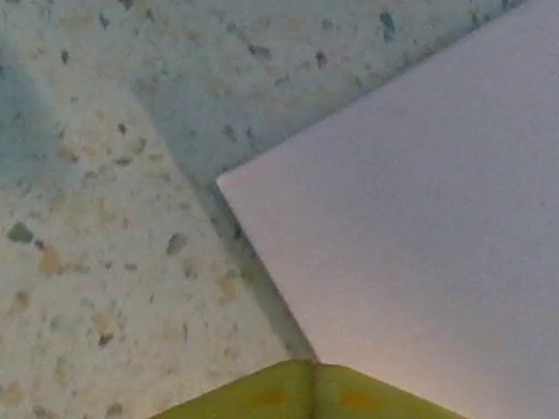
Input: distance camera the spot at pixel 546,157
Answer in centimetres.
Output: 12.4 centimetres
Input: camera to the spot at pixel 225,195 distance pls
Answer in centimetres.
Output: 10.8 centimetres
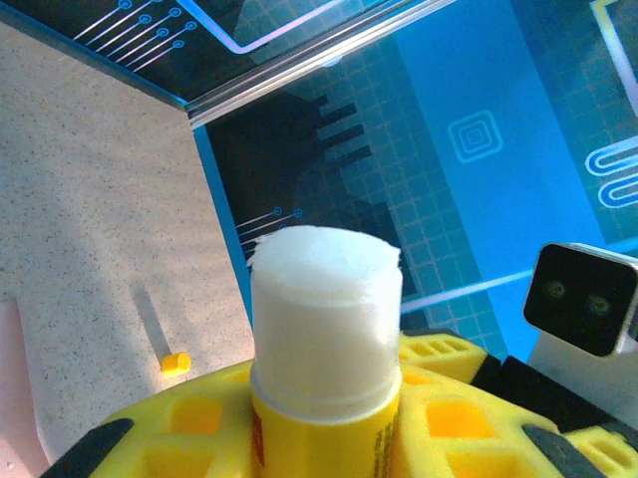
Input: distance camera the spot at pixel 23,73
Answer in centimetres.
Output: 43.1 centimetres
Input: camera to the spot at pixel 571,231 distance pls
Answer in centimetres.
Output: 61.5 centimetres
